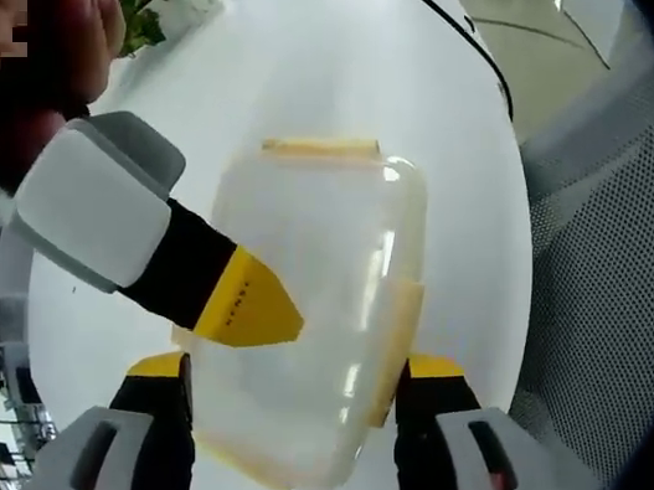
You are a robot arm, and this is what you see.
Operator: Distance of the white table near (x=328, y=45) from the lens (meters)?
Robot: Approx. 0.242 m.
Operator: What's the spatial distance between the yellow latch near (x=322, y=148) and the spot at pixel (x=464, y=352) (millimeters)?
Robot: Approx. 190 mm.
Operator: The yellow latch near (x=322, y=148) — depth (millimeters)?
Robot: Approx. 208 mm.
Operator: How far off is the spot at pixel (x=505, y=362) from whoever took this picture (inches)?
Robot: Approx. 5.4 in.
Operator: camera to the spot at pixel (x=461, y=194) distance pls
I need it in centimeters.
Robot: Approx. 17.2 cm.
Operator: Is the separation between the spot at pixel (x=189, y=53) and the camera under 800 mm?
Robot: Yes.
